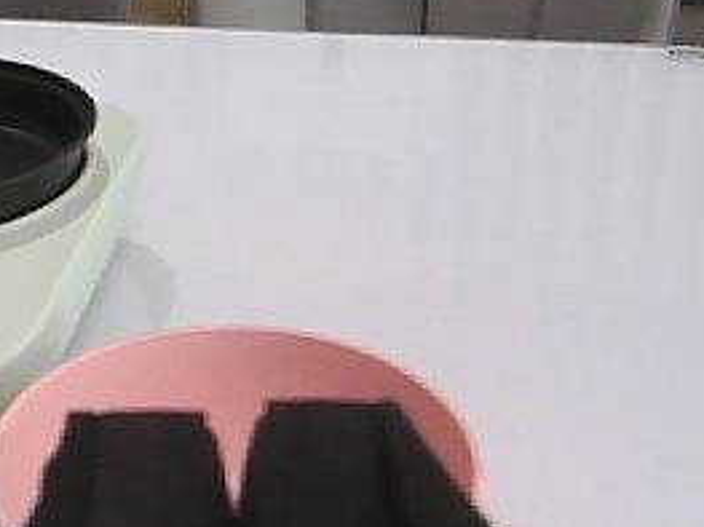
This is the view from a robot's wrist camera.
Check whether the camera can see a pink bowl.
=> Yep.
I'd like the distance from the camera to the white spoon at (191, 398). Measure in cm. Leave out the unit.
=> No white spoon in this image.
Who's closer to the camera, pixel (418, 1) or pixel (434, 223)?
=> pixel (434, 223)
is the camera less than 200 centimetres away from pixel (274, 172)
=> Yep.
